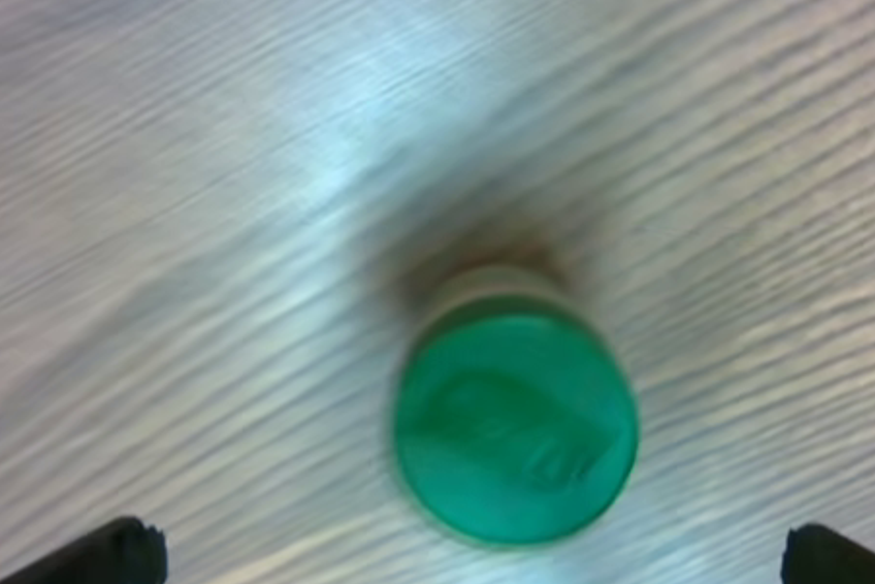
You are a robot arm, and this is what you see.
What is the Euclidean distance from the gripper fingertips to the green-lidded jar at [515, 421] (cm)? Digits only.
6.7

